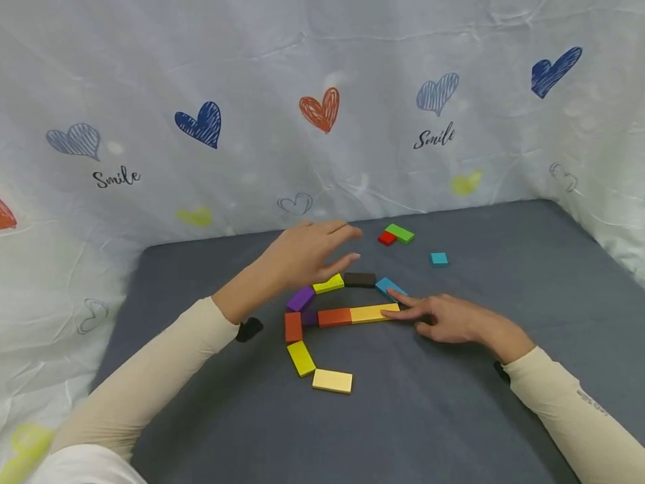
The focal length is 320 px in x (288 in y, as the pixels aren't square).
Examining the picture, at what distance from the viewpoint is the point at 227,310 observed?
0.389 m

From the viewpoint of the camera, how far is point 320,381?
0.506 metres

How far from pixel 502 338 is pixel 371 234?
0.370 meters

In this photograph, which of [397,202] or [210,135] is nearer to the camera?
[210,135]

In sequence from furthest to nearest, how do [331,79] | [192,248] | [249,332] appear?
1. [192,248]
2. [331,79]
3. [249,332]

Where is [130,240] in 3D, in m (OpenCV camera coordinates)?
(-0.431, -0.003, 0.700)

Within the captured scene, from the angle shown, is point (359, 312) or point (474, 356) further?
point (359, 312)

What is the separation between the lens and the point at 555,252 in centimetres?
64.6

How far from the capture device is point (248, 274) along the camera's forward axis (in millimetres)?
405

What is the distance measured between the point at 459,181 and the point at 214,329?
1.971ft

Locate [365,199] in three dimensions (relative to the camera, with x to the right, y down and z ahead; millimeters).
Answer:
(97, -106, 723)

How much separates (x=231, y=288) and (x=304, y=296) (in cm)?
23.9

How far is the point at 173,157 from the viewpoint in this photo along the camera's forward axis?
56.4 cm

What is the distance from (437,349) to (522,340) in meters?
0.135

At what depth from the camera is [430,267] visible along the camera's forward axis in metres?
0.648

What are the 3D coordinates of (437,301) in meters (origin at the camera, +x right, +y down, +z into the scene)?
(0.184, 0.106, 0.519)

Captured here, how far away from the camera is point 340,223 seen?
470mm

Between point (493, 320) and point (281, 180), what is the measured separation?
1.506 feet

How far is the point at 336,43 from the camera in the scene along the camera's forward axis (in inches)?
18.15

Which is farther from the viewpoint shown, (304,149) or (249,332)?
(304,149)

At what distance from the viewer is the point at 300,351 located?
546 mm

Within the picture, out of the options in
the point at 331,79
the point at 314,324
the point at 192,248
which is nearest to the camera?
the point at 331,79

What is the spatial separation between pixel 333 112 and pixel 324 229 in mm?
247
